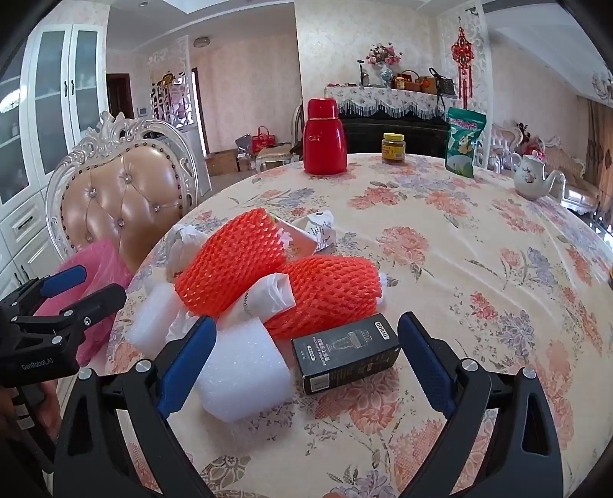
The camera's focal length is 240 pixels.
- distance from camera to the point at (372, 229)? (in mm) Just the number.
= 401
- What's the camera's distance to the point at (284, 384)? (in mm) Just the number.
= 147
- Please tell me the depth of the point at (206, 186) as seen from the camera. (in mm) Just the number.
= 3244
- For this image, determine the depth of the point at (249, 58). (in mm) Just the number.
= 2881
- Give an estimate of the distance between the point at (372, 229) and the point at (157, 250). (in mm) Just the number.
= 410
